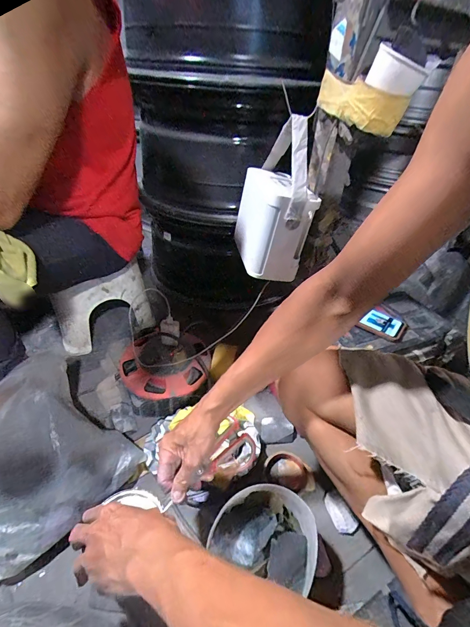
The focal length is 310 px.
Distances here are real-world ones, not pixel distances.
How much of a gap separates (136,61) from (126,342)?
0.657 m

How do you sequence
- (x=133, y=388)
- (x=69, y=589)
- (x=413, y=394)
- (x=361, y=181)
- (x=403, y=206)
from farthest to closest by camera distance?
(x=361, y=181)
(x=133, y=388)
(x=69, y=589)
(x=413, y=394)
(x=403, y=206)

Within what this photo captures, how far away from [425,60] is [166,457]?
648mm

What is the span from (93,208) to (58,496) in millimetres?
482

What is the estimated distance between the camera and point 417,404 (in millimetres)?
394

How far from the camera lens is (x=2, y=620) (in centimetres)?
30.8

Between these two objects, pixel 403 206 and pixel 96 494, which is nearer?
pixel 403 206

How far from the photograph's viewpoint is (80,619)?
322 mm

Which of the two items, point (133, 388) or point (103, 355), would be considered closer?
point (133, 388)

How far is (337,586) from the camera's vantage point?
47.1 centimetres

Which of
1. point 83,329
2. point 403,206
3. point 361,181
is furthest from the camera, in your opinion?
point 361,181

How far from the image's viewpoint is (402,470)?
14.98 inches

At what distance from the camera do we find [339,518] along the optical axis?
542 millimetres

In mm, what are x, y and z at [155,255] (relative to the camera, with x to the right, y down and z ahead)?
(-278, -203, 1085)

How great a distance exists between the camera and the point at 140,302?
0.842 m

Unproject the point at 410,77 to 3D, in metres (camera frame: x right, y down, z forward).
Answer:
(0.238, -0.322, 0.420)

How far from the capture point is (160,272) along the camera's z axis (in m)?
1.093

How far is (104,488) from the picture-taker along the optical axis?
523 millimetres

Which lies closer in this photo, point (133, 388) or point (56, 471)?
point (56, 471)

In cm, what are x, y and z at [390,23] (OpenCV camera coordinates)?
(21.9, -40.6, 43.3)

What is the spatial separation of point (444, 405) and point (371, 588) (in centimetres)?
32.2

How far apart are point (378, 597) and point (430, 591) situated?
11.6 cm

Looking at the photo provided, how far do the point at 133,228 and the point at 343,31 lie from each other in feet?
1.650
